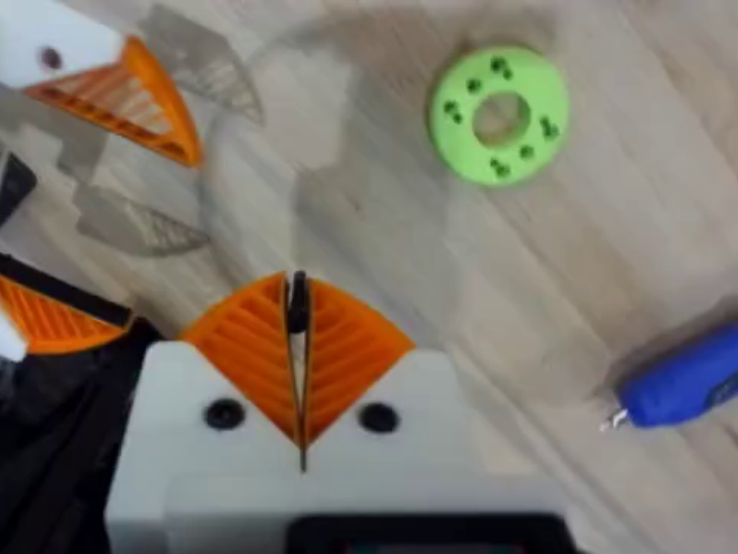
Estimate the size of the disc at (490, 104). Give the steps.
True span ≈ 9.1 cm
Edges: (453, 68), (548, 162)
Apparent span = √((548 - 453)² + (162 - 68)²) = 134 px
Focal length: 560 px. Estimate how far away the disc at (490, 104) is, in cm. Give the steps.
Distance from the camera = focal length × true span / apparent span = 560 × 9.1 / 134 = 38.0 cm
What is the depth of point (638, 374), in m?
0.457
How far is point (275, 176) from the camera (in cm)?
41.9
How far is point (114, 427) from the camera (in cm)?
39.9
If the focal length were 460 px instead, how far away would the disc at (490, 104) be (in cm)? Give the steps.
Distance from the camera = focal length × true span / apparent span = 460 × 9.1 / 134 = 31.2 cm
